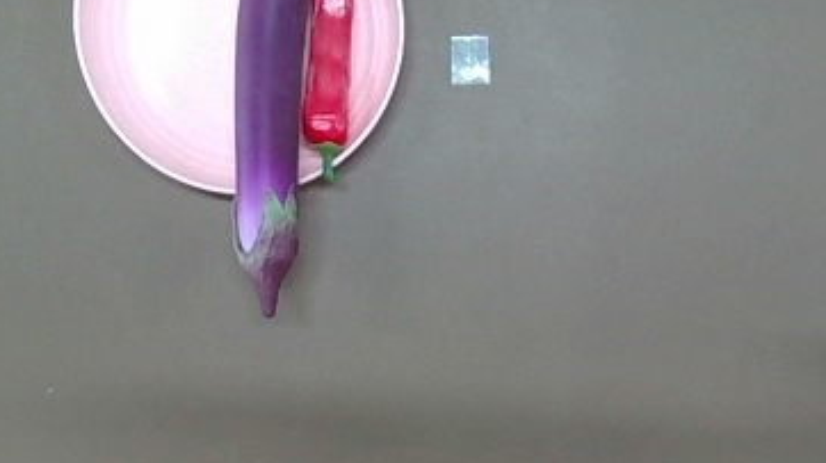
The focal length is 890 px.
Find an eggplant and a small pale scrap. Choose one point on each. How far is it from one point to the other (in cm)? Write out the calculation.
Eggplant: pixel (274, 5), depth: about 49.6 cm
Small pale scrap: pixel (466, 49), depth: about 55.2 cm
Gap across the image: about 11.0 cm
Depth gap = 55.2 - 49.6 = 5.6 cm
Distance = sqrt(gap across the image^2 + depth gap^2) = sqrt(11.0^2 + 5.6^2) = 12.3 cm
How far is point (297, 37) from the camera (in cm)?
50.8
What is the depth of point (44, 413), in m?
0.586
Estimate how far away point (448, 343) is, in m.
0.581
